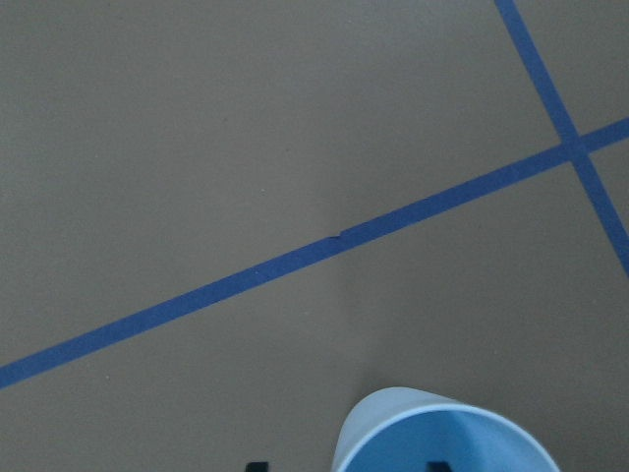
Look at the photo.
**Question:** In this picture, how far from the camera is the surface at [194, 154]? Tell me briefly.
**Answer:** About 9.4 inches.

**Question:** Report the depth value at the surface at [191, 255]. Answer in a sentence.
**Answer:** That's 9.1 inches.

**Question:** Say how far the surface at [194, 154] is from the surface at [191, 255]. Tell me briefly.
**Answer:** Estimated: 2.1 inches.

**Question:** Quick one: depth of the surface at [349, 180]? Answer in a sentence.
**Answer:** The surface at [349, 180] sits about 9.4 inches away.

